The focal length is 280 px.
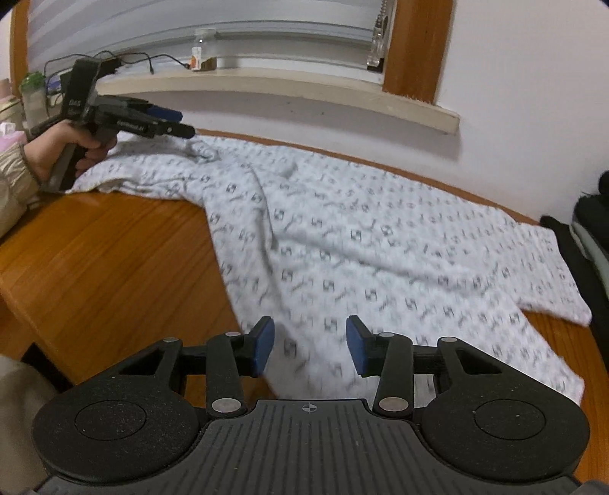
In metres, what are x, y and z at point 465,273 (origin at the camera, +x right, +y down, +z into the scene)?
(0.134, 0.019, 0.224)

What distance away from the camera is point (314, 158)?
38.0 cm

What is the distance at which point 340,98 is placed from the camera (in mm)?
341

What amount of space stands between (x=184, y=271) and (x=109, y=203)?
0.167m

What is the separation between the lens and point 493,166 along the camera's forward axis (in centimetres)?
35.3

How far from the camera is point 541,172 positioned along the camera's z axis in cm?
32.4

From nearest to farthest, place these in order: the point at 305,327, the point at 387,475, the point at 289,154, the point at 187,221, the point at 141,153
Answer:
the point at 387,475 → the point at 305,327 → the point at 187,221 → the point at 141,153 → the point at 289,154

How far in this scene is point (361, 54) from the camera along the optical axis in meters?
0.396

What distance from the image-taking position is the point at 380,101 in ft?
1.074

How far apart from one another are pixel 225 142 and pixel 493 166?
407 millimetres

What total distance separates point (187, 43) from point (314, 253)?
53.9 centimetres

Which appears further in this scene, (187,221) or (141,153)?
(141,153)

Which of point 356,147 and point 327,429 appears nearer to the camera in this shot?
point 327,429

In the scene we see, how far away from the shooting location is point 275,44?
415 mm

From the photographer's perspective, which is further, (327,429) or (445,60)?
(445,60)

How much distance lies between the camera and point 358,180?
34.9cm

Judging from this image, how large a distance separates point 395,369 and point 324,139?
405 mm

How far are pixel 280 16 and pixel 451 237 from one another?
1.467 feet

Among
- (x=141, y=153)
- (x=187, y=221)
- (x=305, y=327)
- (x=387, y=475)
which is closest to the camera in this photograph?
(x=387, y=475)

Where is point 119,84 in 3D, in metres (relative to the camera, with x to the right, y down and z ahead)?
(-0.386, -0.338, 0.407)

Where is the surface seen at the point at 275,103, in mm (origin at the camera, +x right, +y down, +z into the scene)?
(-57, -235, 408)

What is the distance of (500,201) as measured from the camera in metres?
0.377

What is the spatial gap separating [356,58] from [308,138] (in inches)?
6.85
